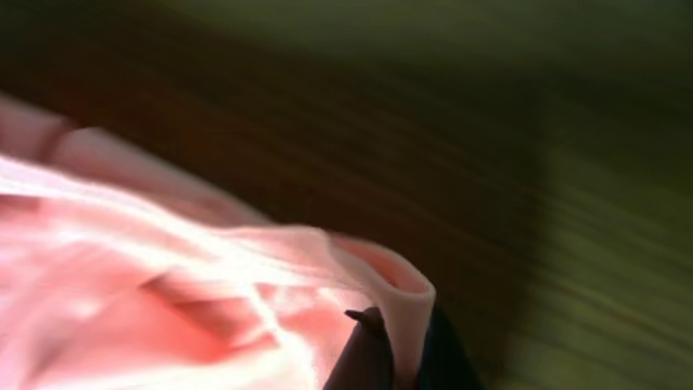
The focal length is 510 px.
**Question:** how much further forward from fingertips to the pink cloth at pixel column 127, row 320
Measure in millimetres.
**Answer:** 49 mm.

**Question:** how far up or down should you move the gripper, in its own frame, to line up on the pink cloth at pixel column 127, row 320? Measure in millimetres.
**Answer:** Down by 39 mm.

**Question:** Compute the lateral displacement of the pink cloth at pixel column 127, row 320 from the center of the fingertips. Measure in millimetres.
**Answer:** Left by 87 mm.

